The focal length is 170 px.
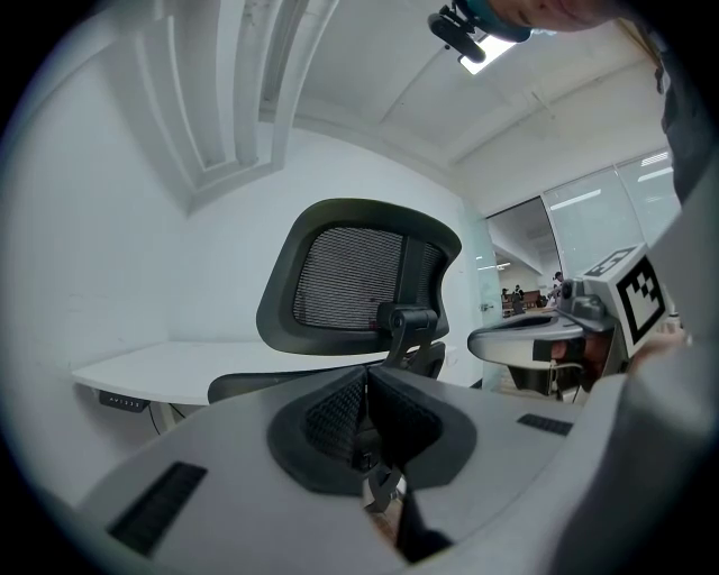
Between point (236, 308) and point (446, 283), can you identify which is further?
point (446, 283)

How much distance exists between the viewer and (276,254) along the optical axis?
908mm

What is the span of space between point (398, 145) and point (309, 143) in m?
1.314

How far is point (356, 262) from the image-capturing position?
0.196 meters

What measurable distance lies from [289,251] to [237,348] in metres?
0.796

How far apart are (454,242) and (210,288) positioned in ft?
3.493

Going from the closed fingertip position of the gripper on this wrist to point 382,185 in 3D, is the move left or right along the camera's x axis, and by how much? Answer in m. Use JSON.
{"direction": "right", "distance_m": 0.174}

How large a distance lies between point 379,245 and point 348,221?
0.150 feet

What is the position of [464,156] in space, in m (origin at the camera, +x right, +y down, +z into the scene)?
(1.758, -2.202, 2.215)

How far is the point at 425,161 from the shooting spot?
2031mm

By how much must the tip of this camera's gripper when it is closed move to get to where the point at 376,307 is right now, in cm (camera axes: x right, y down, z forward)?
(1.2, -2.6, 10.3)

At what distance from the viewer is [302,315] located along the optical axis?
0.620ft

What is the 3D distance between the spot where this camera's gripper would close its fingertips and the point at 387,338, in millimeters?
112

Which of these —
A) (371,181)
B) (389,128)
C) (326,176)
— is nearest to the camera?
(326,176)

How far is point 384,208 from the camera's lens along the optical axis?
170mm

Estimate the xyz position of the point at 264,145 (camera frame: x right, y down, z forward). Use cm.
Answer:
(-70.3, -102.0, 92.4)

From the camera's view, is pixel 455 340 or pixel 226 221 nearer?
pixel 226 221

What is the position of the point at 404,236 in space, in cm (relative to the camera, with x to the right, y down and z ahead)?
(5.3, -6.0, 19.8)

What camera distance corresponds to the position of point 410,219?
0.185 m

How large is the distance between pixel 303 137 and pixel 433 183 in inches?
57.44

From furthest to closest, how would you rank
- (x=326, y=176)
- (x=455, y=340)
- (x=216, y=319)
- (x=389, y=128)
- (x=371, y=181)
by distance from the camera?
(x=389, y=128), (x=455, y=340), (x=371, y=181), (x=326, y=176), (x=216, y=319)

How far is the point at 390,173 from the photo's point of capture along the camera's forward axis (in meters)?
1.413

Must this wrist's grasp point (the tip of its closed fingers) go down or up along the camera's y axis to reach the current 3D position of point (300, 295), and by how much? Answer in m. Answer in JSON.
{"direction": "up", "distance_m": 0.041}

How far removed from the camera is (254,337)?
2.623 feet

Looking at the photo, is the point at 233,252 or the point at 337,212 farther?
the point at 233,252

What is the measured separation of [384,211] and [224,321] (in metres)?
0.976

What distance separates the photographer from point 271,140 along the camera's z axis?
0.947 meters
